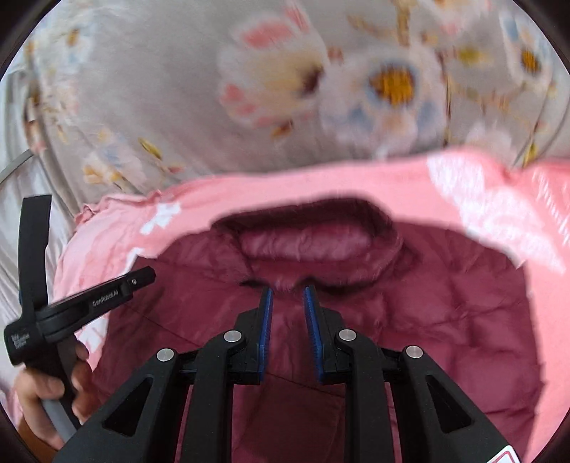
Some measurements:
Is pixel (288,149) less than 19 cm out from the lens?
A: Yes B: No
Answer:
B
Is pixel (289,214) more remote from the camera than pixel (336,329)?
A: No B: Yes
Answer:
B
Depth of pixel (395,292) from the viewer?
A: 16.7 cm B: 7.3 cm C: 11.1 cm D: 4.8 cm
Answer:
A
From the camera, how far is pixel (429,348)?
A: 2.0 cm B: 3.7 cm C: 6.8 cm D: 12.4 cm
Answer:
D
Depth reading at pixel (410,75)?
A: 10.8 cm B: 72.5 cm C: 20.4 cm D: 38.4 cm
Answer:
C
Depth estimate for pixel (110,223), please.
A: 44.1 cm B: 25.1 cm
Answer:
A
